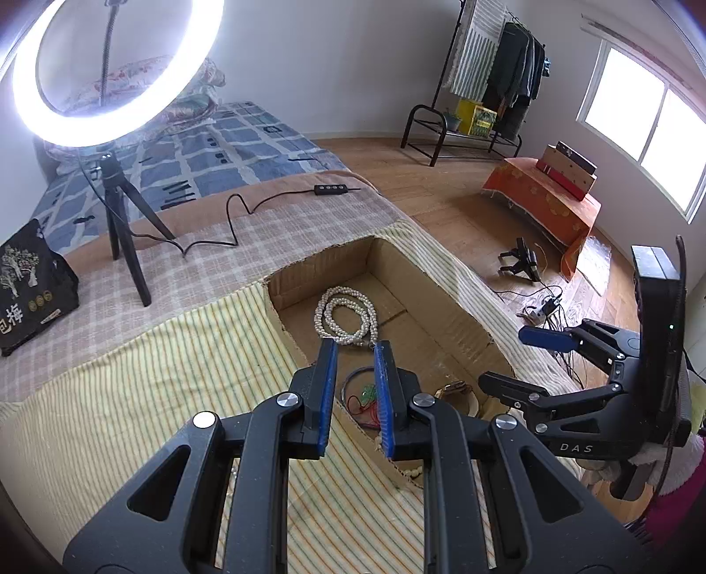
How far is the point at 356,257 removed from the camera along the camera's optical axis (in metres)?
0.348

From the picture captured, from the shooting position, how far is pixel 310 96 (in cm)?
137.8

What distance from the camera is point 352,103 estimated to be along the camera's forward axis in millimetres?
1567

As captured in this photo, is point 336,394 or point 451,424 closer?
point 451,424

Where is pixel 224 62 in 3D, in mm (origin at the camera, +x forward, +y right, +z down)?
(940, -660, -1101)

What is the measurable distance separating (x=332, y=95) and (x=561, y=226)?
158.2cm

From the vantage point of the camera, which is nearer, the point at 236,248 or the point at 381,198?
the point at 236,248

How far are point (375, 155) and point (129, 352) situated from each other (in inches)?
65.32

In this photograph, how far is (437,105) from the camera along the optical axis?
1.736m

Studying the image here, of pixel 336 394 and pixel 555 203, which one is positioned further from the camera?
pixel 555 203

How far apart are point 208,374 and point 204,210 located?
0.308 m

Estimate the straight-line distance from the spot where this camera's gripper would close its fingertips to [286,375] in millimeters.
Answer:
163

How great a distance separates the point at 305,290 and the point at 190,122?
0.916m

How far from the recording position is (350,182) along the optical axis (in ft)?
1.893

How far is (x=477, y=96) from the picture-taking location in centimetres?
155.0

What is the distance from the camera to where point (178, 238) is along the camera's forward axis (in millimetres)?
366

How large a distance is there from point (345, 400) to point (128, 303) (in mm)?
311

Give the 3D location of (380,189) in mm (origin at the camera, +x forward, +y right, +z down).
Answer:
(1277, 130, -437)

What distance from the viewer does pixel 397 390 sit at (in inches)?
3.24

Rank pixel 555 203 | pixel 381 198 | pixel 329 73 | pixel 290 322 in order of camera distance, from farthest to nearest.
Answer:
pixel 329 73
pixel 555 203
pixel 381 198
pixel 290 322

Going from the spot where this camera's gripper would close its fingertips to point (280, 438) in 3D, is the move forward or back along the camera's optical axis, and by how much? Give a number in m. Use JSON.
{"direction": "back", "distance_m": 0.070}

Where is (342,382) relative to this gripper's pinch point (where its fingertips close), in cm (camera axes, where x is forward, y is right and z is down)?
(13.7, -1.2, 7.2)

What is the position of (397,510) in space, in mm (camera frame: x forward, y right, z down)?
(184, 41, 217)

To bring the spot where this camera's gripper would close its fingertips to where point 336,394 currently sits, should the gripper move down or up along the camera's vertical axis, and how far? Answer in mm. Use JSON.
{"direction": "down", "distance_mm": 82}

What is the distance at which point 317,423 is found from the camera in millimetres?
70

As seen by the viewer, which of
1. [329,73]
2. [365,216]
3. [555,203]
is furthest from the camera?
[329,73]

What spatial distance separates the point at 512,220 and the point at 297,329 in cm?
154.0
